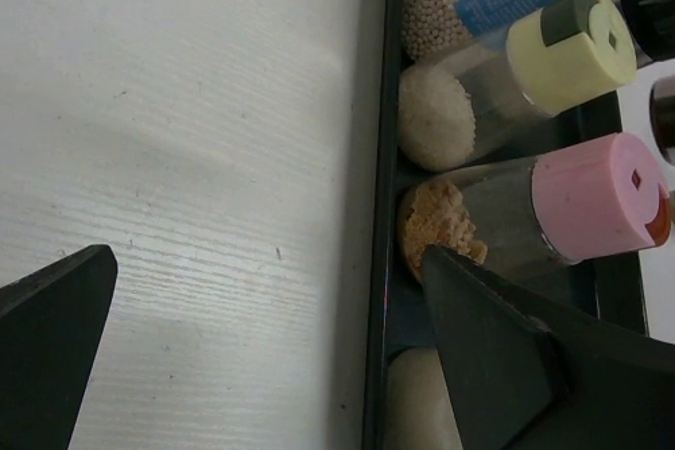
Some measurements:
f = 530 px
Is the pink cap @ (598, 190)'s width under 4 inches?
Yes.

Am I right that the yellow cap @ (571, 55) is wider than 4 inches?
No.

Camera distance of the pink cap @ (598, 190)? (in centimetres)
19.7 centimetres.

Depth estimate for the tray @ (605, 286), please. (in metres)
0.370 metres.

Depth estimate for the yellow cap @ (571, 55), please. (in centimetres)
21.3 centimetres.

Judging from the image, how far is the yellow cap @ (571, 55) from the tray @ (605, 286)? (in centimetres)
22.7 centimetres.

